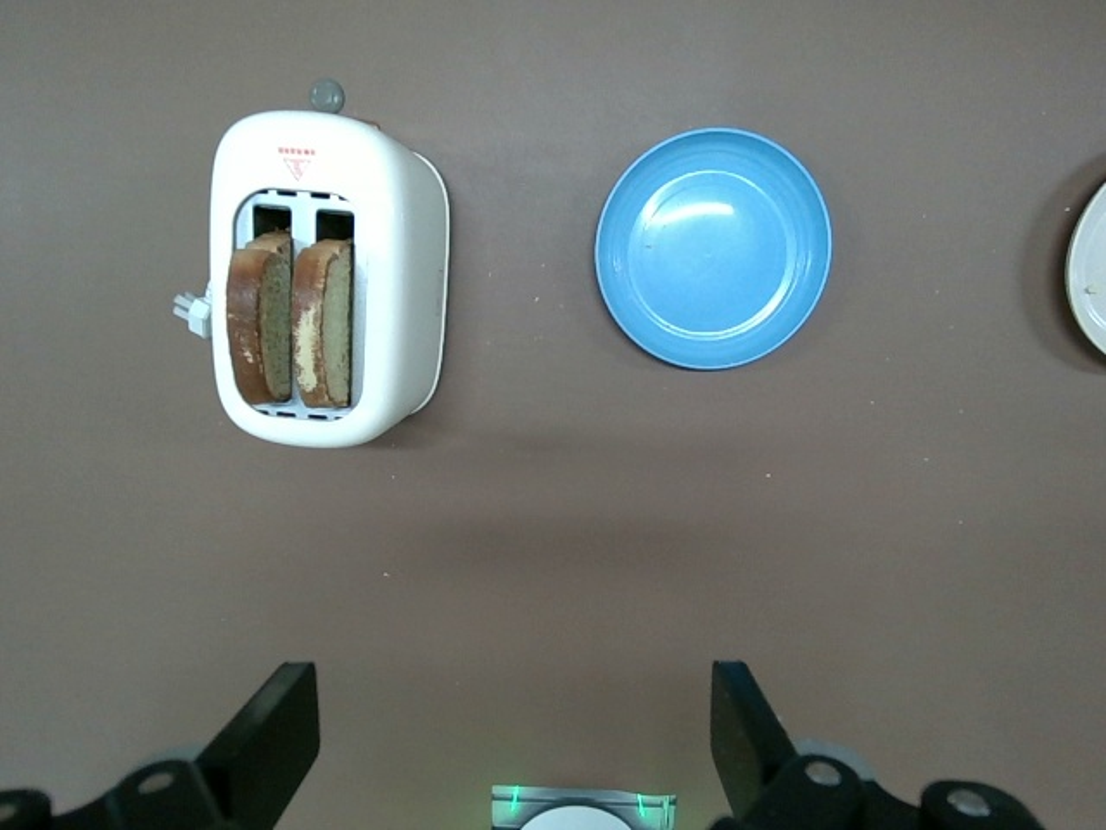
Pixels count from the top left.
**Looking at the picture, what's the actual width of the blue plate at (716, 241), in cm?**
19.6

